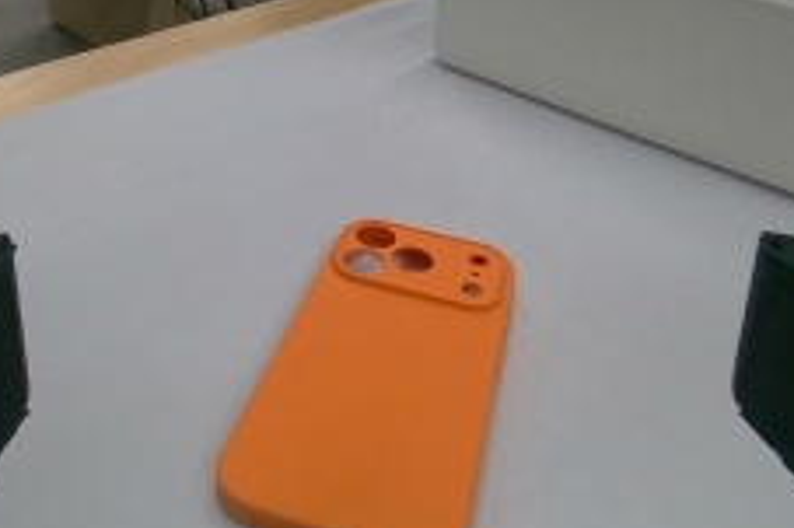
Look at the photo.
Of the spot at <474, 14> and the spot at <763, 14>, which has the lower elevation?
the spot at <474, 14>
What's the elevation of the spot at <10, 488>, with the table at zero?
~0.0cm
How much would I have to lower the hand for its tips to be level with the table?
~12.8cm
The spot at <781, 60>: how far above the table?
~6.8cm
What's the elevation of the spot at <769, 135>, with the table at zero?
~3.0cm
